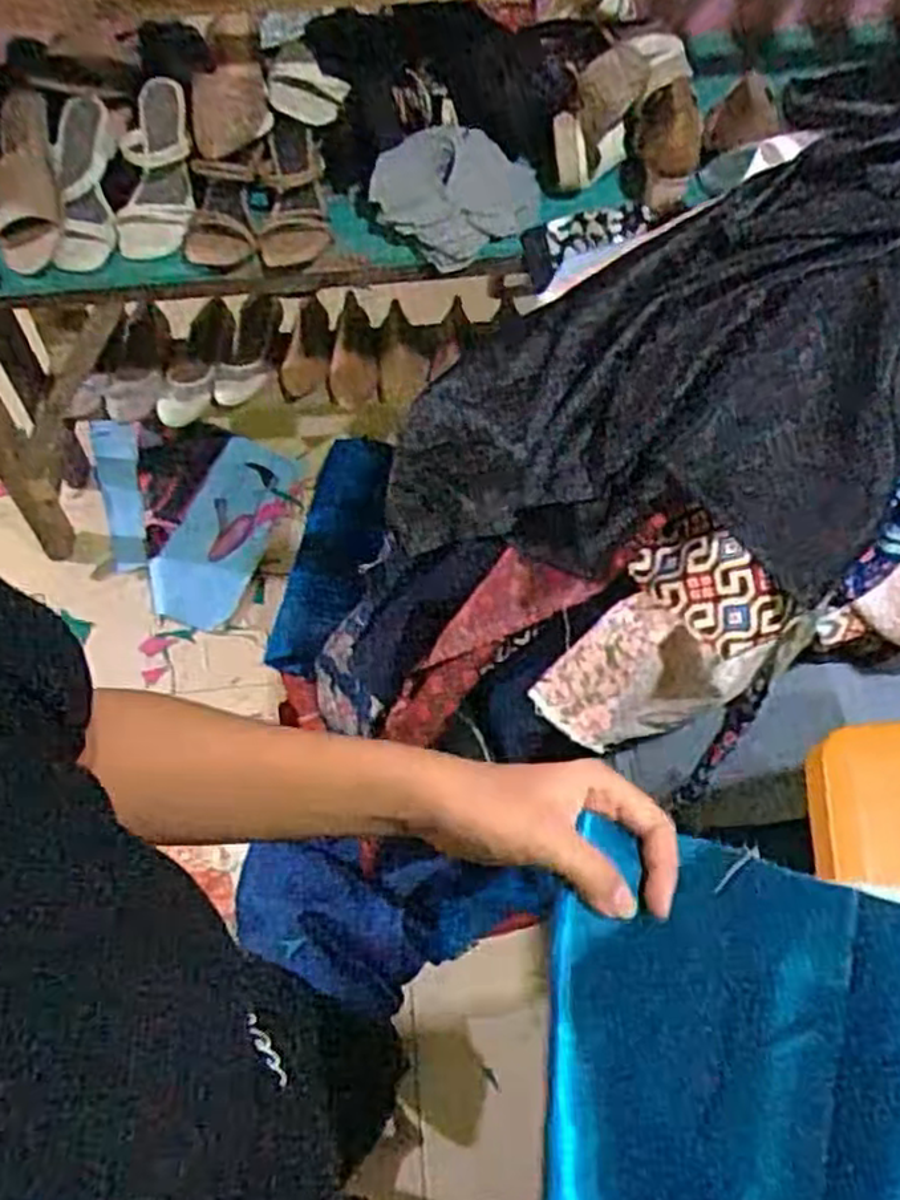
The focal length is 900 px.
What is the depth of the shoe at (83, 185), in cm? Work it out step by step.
Opposite edges: (85, 95), (84, 273)
Physical span parallel to the image plane ≈ 22.8 cm
Span in the image = √((85 − 84)² + (273 − 95)²) = 178 px
Distance from the camera = focal length × physical span / span in the image = 900 × 22.8 / 178 = 115.3 cm
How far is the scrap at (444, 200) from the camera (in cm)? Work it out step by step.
Opposite edges: (401, 142), (518, 238)
Physical span parallel to the image plane ≈ 18.6 cm
Span in the image = √((518 − 401)² + (238 − 142)²) = 151 px
Distance from the camera = focal length × physical span / span in the image = 900 × 18.6 / 151 = 110.9 cm
